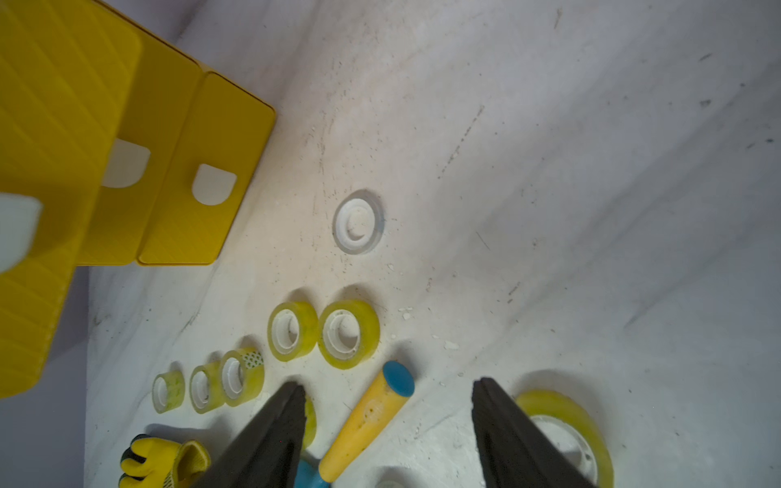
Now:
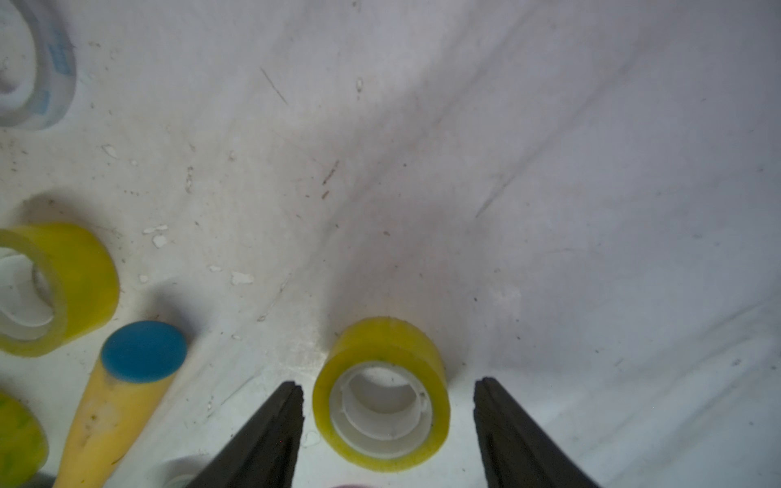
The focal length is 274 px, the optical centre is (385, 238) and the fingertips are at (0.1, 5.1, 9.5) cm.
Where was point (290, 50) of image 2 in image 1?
[493, 223]
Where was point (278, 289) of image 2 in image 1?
[473, 356]
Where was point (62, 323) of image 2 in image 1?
[360, 353]
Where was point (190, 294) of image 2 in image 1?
[418, 350]
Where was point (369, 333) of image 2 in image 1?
[542, 397]
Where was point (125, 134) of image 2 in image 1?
[400, 259]
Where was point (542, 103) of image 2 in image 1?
[669, 258]
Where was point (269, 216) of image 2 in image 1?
[472, 310]
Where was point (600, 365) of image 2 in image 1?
out of view
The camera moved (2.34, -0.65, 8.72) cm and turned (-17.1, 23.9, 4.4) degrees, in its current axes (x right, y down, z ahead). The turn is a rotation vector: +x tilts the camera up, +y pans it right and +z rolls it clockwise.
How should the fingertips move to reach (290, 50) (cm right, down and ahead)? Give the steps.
In image 1: (493, 223)
Lens distortion: small, but non-square pixels can throw off triangulation
Estimated depth ≈ 9.2 cm
Right of the camera ≈ -3.2 cm
Down from the camera ≈ -5.9 cm
Offset = (right, down, depth) - fingertips = (-3.2, -5.9, 9.2) - (0.1, 5.1, 9.5) = (-3.3, -11.0, -0.3) cm
Would closing now pinch that exact spot? no
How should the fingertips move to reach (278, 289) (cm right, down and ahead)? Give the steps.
In image 1: (473, 356)
Lens distortion: small
With the camera's turn undone = (473, 356) rotated by (17.1, -23.9, -4.4) degrees = (358, 262)
Parallax in x = 358 - 278 = 80 px
Pixels from centre = 358 - 385 = -27 px
Depth = (focal length × move right - pixels from centre × move ahead) / parallax = (274 × 2.34 - (-27) × 8.72) / 80 = (641.16 - (-235.44)) / 80 = 876.6 / 80 = 11.0 cm
Right of the camera = (x - centre x) × depth / focal length = (278 - 385) × 11.0 / 274 = -4.3 cm
Down from the camera = (y - centre y) × depth / focal length = (289 - 238) × 11.0 / 274 = 2.0 cm
Offset = (right, down, depth) - fingertips = (-4.3, 2.0, 11.0) - (0.1, 5.1, 9.5) = (-4.4, -3.1, 1.5) cm
Would closing now pinch that exact spot? no
